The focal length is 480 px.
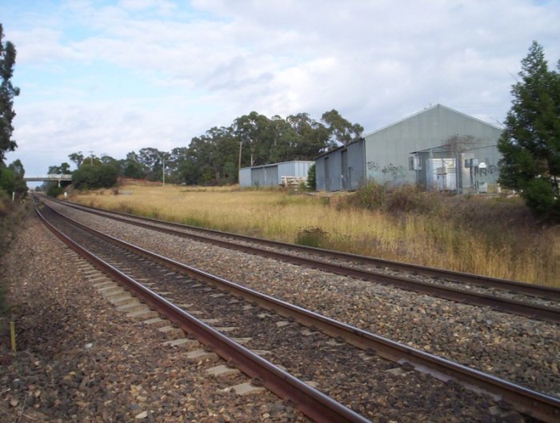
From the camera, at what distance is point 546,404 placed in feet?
12.7

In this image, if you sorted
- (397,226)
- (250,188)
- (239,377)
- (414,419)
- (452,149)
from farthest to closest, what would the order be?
1. (250,188)
2. (452,149)
3. (397,226)
4. (239,377)
5. (414,419)

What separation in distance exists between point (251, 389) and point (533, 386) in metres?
2.68

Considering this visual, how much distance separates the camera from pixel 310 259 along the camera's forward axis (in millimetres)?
11414

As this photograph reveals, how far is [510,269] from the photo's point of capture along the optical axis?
10086 millimetres

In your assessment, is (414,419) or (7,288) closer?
(414,419)

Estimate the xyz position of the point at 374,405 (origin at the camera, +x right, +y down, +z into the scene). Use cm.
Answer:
(82, 170, 420)

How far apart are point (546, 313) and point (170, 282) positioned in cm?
664

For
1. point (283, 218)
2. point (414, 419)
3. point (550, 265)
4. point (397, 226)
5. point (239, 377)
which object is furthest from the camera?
point (283, 218)

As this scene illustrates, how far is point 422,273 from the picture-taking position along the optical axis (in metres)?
9.88

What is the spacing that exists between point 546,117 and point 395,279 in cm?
732

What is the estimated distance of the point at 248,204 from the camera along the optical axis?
32.7 m

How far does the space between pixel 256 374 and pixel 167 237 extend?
13.5 meters

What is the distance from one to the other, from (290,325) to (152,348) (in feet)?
6.15

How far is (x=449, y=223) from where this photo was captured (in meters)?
14.5

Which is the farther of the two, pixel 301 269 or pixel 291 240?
pixel 291 240

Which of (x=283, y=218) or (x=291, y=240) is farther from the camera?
(x=283, y=218)

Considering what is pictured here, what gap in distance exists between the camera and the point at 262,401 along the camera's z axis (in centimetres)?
430

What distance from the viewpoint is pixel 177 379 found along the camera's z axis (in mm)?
4824

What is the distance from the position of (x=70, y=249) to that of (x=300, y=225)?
26.7 ft

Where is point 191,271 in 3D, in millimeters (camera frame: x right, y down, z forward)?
(-1881, 1277, 10195)

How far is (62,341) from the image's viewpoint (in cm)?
632

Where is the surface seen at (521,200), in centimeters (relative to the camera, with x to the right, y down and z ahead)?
(795, -37, 1580)
